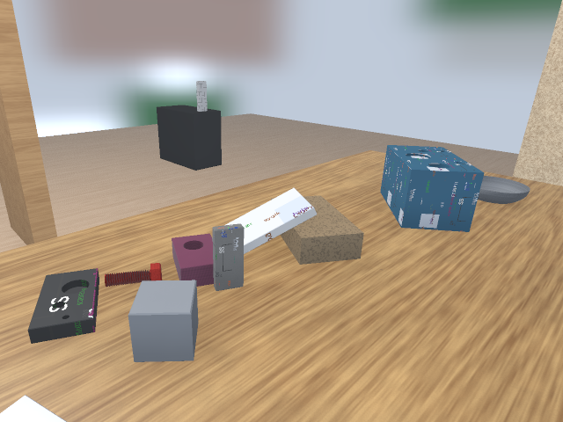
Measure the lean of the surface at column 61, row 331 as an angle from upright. 0 deg
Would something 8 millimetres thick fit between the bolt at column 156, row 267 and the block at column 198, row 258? yep
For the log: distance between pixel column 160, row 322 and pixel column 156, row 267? 99 millimetres
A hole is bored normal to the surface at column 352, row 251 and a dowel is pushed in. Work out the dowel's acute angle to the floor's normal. 90 deg
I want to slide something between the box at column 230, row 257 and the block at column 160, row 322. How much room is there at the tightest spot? 45 millimetres
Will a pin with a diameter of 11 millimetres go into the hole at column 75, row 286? yep
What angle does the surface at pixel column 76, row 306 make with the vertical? 90 deg
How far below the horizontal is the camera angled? 22 deg
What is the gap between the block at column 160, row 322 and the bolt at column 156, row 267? 47 millimetres
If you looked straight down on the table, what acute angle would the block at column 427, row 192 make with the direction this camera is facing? 2 deg
